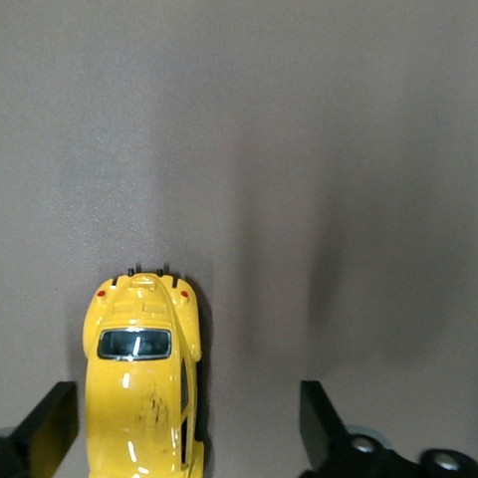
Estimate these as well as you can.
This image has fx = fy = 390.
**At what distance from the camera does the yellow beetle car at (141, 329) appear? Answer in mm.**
137 mm.

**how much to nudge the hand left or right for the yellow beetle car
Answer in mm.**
Left 15 mm.

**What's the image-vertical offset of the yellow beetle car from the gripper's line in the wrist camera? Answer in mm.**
Up 34 mm.

